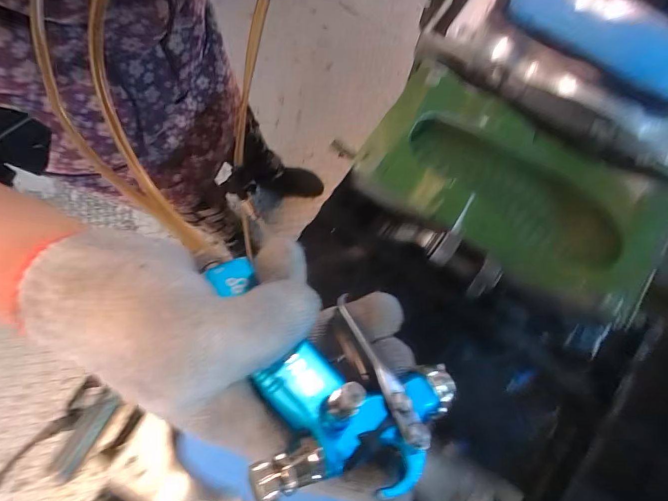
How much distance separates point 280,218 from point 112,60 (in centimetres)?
85.7

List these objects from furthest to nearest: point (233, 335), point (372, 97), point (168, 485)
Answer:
point (372, 97)
point (168, 485)
point (233, 335)

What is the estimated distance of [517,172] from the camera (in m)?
0.443

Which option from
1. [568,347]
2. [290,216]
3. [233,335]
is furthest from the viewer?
[290,216]

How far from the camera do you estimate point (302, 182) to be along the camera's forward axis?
4.370 ft

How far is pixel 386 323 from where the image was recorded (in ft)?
0.617

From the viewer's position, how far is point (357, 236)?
51.8 centimetres

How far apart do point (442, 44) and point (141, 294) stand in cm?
50.1

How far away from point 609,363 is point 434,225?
13.49 inches

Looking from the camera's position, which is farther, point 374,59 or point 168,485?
point 374,59

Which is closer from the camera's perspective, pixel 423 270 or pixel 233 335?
pixel 233 335

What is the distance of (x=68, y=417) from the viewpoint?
1.133 meters

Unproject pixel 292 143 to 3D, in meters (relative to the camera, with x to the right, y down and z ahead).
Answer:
(-0.163, -0.418, 1.378)

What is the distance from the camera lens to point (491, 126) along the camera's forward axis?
0.437 m

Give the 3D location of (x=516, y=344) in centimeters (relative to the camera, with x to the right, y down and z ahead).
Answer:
(25.3, 13.1, 48.7)

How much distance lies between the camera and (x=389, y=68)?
1.528 metres

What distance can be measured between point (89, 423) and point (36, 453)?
46.25 inches

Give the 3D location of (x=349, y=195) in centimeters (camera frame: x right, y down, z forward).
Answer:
(2.5, -8.8, 55.8)

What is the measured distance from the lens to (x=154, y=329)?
0.403 feet

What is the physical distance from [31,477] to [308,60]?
1.746 m

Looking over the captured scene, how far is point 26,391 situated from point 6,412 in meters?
0.086

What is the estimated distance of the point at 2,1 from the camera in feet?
0.838

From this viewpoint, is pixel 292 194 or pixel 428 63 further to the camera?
pixel 292 194
